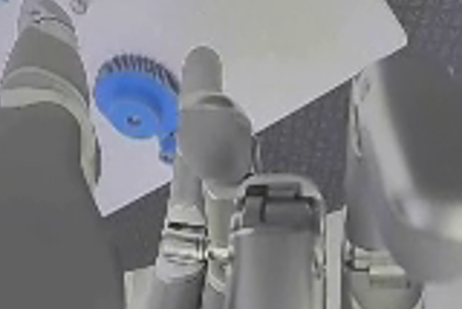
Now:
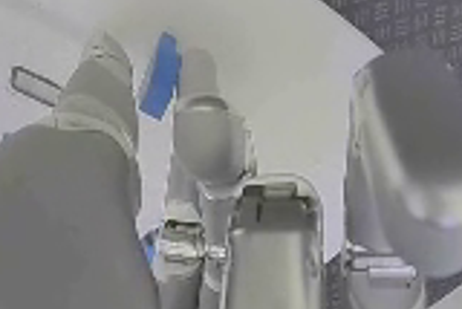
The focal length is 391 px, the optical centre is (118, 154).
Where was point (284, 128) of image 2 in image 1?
out of view
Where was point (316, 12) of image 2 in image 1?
out of view
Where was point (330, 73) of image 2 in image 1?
out of view
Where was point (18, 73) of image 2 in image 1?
out of view
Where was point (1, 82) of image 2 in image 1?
out of view
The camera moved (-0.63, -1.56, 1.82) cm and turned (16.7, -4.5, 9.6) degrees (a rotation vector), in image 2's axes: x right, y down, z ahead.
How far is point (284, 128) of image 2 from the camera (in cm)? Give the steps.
In image 1: out of view, so can't triangulate
Depth: about 16.0 cm
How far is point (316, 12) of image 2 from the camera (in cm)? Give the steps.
In image 1: out of view, so can't triangulate
Depth: about 13.0 cm
